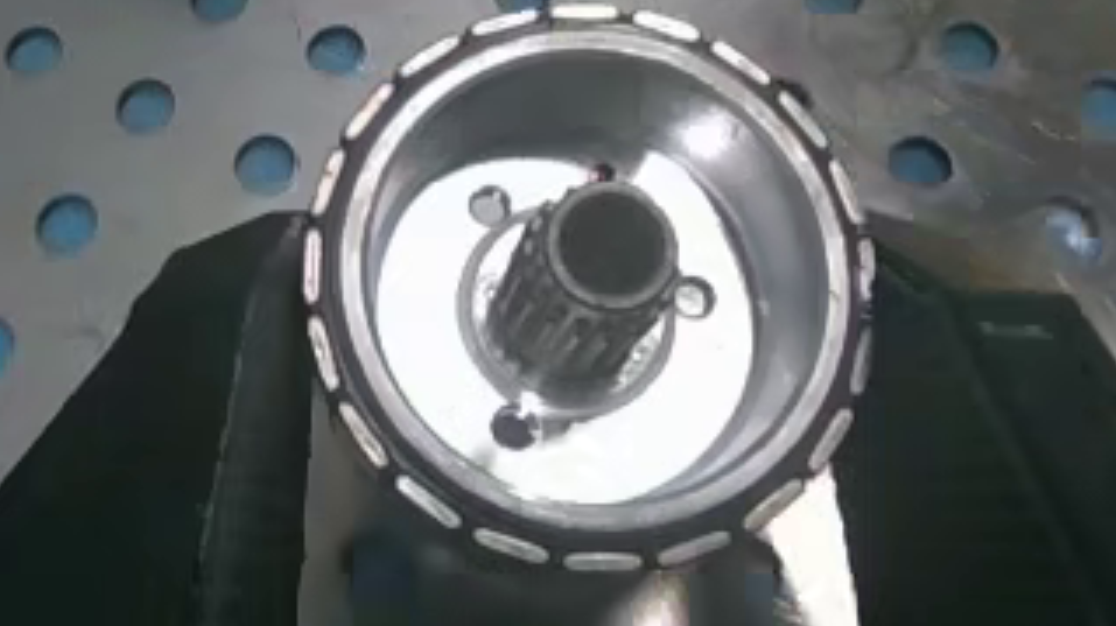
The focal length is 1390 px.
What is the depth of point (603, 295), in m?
0.091
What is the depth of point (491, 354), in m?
0.103
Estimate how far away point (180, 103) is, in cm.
15.3
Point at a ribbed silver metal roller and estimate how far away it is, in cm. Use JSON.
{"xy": [592, 264], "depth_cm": 9.3}
